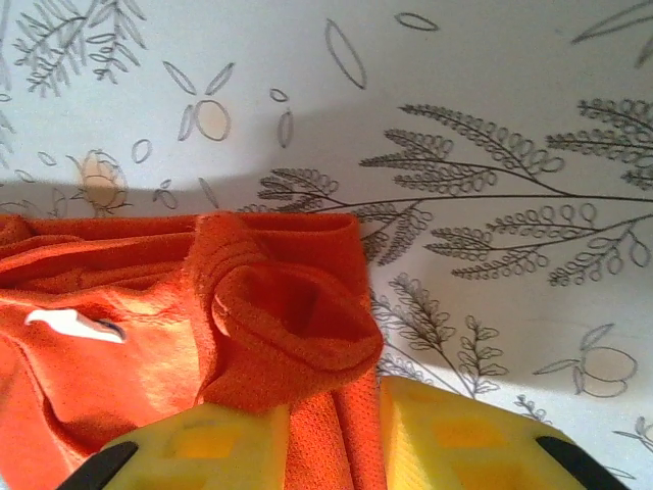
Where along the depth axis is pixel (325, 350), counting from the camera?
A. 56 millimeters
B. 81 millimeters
B. 81 millimeters

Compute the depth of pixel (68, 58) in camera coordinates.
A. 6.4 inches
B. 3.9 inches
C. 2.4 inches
B. 3.9 inches

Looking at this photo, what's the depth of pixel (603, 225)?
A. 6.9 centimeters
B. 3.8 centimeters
A. 6.9 centimeters

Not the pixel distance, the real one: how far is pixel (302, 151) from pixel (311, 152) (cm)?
0.2 centimeters

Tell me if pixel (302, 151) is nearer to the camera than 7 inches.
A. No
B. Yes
B. Yes

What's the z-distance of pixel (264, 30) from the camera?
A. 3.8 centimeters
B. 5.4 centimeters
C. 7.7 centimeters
C. 7.7 centimeters

